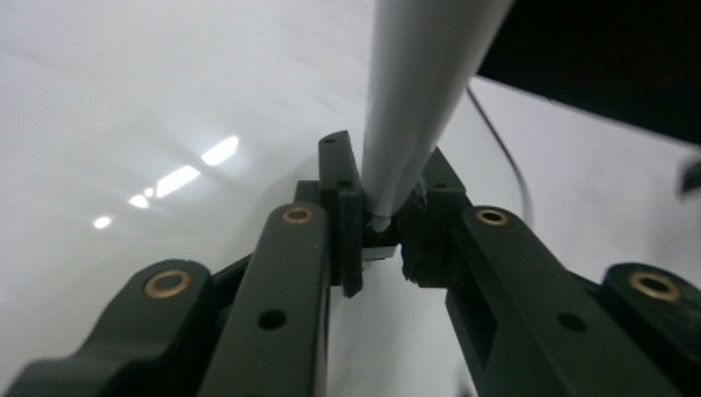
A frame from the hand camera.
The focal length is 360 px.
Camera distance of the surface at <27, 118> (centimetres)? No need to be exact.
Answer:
Maybe 23 centimetres.
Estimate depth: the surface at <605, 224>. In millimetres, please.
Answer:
Depth: 237 millimetres.
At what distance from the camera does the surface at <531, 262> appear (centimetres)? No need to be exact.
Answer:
That's 7 centimetres.
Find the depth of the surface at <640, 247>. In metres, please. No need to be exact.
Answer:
Estimated at 0.22 metres.
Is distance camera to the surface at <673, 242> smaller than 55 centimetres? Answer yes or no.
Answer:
yes
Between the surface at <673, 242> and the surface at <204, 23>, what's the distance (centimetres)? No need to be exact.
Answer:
That's roughly 39 centimetres.
